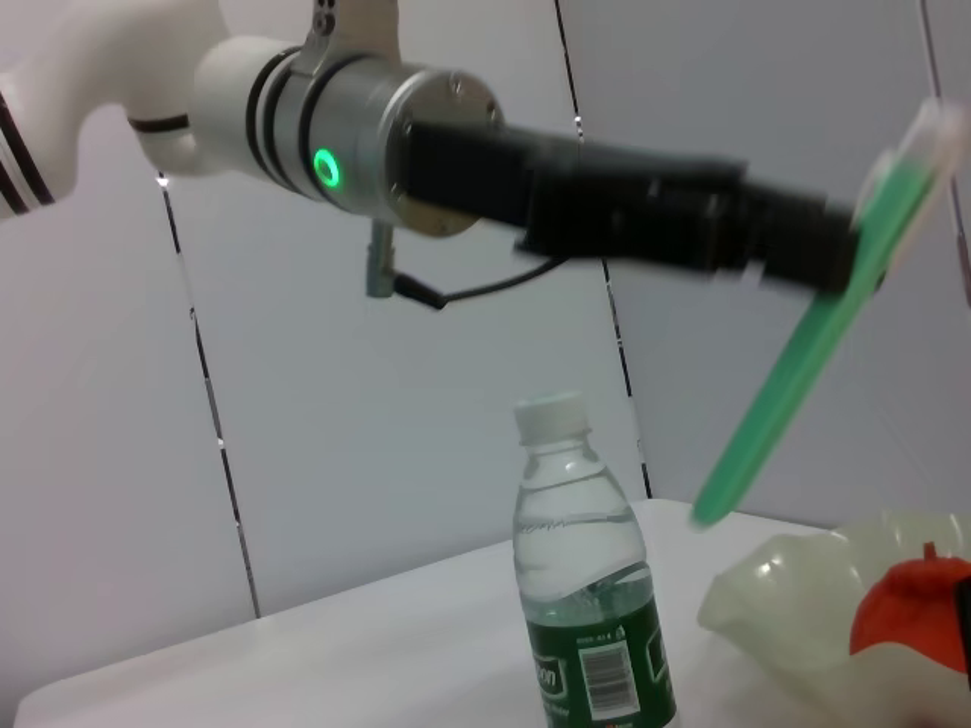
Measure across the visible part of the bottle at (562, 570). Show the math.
Physical size ≈ 5.8 cm
Endpoints: (518, 579), (645, 554)
Apparent size = √((645 − 518)² + (579 − 554)²) = 129 px
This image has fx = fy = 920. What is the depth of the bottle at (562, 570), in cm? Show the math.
Distance from the camera = focal length × physical size / apparent size = 920 × 5.8 / 129 = 41.4 cm
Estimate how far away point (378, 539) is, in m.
0.87
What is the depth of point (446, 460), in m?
0.89
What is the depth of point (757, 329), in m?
0.77
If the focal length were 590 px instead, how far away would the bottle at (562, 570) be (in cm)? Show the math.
Distance from the camera = focal length × physical size / apparent size = 590 × 5.8 / 129 = 26.5 cm
